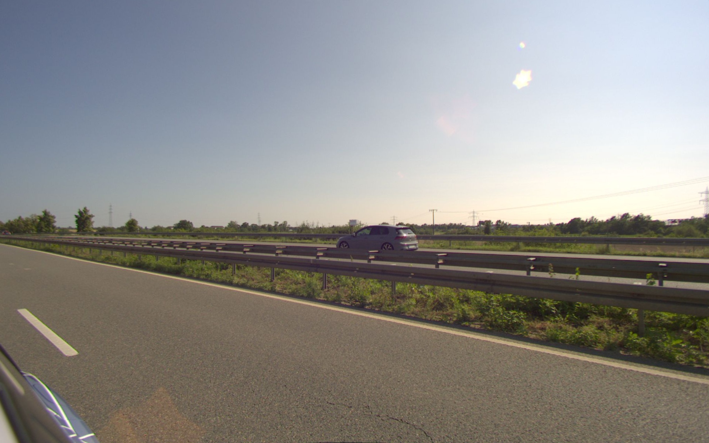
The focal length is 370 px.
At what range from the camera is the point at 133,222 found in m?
69.0

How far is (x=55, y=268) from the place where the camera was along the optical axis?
47.1 feet

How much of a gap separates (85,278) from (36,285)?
4.47 ft

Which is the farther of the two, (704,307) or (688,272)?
(688,272)

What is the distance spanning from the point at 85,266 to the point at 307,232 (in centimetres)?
2301

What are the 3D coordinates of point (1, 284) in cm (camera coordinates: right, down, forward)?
(-949, 170, 1005)

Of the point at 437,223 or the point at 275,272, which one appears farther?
the point at 437,223

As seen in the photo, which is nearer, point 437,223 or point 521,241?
point 437,223

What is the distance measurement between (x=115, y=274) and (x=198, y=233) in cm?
4294

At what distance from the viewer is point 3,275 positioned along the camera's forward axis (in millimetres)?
11904

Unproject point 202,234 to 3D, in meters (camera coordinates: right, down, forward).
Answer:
(-17.01, 1.66, 42.93)

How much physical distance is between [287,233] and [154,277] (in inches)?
864

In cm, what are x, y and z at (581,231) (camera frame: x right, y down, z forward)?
(1347, 62, 2132)

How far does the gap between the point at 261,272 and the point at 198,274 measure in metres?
1.89

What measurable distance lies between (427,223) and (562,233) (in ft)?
35.8

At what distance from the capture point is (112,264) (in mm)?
15879

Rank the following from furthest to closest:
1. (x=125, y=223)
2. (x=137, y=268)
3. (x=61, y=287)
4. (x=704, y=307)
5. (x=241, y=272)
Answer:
(x=125, y=223), (x=137, y=268), (x=241, y=272), (x=61, y=287), (x=704, y=307)

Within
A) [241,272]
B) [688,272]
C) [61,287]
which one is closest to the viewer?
[688,272]

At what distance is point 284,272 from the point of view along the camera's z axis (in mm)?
10601

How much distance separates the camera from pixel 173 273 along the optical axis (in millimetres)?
12053

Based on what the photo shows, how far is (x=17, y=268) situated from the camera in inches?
564

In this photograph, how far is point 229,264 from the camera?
12.8m

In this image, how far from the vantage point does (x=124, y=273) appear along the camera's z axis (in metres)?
12.1
